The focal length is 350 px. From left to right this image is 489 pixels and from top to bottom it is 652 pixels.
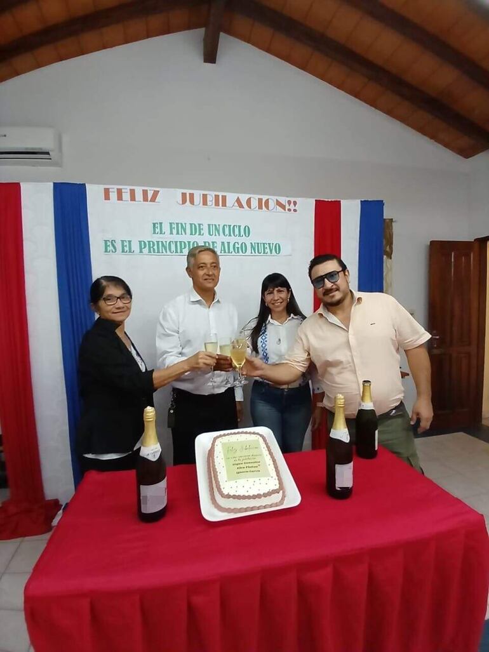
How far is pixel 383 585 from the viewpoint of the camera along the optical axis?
0.89 metres

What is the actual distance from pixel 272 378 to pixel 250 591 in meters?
1.00

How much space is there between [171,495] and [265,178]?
10.2ft

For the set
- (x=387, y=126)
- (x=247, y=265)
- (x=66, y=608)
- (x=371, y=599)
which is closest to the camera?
(x=66, y=608)

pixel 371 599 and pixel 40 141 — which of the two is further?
pixel 40 141

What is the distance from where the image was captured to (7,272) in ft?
7.82

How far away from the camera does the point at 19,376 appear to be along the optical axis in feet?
7.95

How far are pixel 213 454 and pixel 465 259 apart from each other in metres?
4.10

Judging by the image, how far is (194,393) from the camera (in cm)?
217

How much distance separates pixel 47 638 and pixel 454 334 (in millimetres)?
4447

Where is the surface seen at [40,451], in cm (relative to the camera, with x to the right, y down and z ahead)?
(-147, 91, 252)

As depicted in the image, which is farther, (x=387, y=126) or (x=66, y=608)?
(x=387, y=126)

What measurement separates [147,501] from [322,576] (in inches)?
19.3

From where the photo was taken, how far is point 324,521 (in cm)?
97

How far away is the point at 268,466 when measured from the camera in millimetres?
1072

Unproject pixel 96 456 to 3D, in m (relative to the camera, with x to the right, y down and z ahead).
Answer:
(-0.71, 0.63, 1.68)

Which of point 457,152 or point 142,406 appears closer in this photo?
point 142,406

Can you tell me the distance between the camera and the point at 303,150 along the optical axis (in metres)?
3.55

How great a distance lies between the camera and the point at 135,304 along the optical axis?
8.58 feet

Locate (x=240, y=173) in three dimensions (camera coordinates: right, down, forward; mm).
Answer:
(-40, -1490, 3416)

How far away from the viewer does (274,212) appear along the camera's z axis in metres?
2.76

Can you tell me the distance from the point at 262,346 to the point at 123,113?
8.33 ft

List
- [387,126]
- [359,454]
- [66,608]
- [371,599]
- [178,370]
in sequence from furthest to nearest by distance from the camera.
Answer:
[387,126], [178,370], [359,454], [371,599], [66,608]
